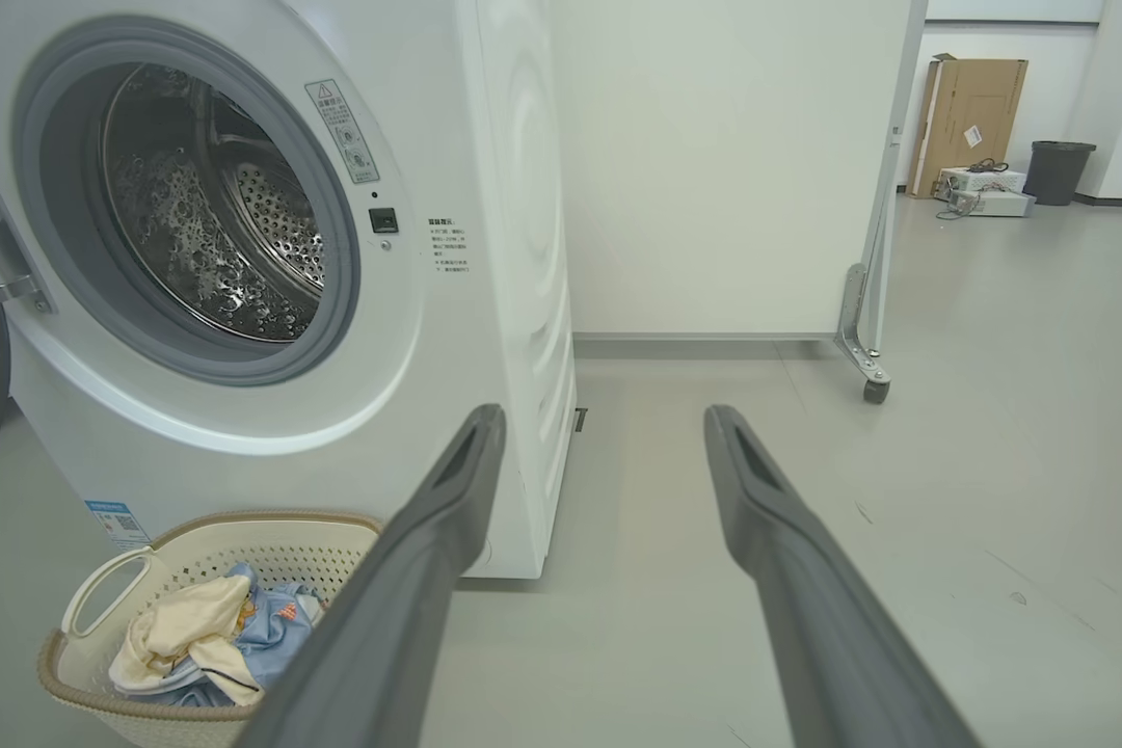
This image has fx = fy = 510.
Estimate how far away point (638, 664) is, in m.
0.55
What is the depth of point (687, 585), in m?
0.64
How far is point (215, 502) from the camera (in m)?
0.58
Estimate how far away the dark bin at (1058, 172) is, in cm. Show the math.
True size ≈ 23.1 cm
Edge pixels: (1028, 166), (1081, 177)
Size in the image = √((1081 - 1028)² + (177 - 166)²) = 54 px
Distance = focal length × true size / size in the image = 510 × 23.1 / 54 = 218.2 cm
